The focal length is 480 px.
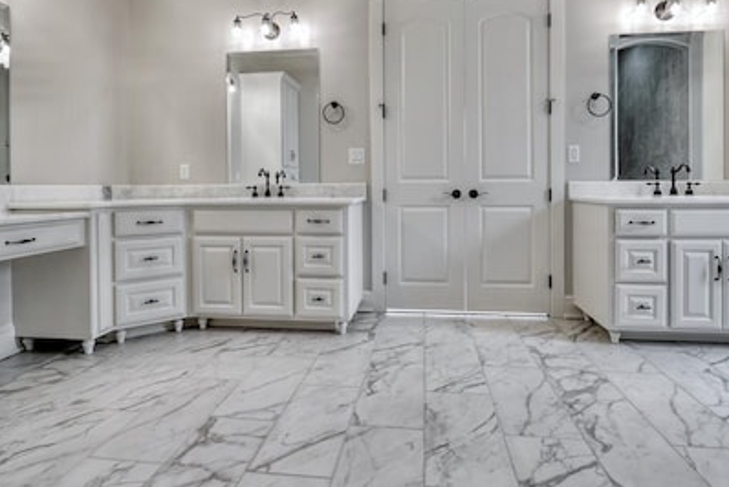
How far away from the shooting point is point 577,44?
305 cm

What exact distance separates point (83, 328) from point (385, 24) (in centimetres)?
265

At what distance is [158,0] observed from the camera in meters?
3.42

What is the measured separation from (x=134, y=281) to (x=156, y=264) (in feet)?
0.48

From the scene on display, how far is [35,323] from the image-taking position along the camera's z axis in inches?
107

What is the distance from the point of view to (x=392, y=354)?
2.65m

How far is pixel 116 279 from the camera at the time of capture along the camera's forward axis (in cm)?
281

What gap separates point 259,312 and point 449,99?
189cm

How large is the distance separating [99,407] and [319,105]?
2248 mm

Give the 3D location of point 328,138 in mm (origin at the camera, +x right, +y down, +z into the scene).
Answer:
(-256, -779, 3390)

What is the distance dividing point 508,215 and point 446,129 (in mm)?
732

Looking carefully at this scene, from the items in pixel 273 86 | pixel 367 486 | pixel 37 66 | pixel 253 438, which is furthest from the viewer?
pixel 273 86

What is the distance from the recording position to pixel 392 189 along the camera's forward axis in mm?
3343

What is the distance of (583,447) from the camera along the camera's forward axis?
5.55 feet

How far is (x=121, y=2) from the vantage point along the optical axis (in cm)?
337

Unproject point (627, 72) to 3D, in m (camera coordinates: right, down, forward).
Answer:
(1.76, -1.16, 3.03)

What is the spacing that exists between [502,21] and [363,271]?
6.54 feet

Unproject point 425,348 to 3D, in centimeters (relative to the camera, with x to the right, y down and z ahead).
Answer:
(35, 57, 273)

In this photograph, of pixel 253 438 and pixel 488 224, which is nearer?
pixel 253 438

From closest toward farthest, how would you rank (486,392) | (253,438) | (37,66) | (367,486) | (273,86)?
1. (367,486)
2. (253,438)
3. (486,392)
4. (37,66)
5. (273,86)

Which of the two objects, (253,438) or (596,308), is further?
(596,308)

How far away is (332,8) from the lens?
10.7 ft

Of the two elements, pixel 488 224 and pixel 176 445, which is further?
pixel 488 224
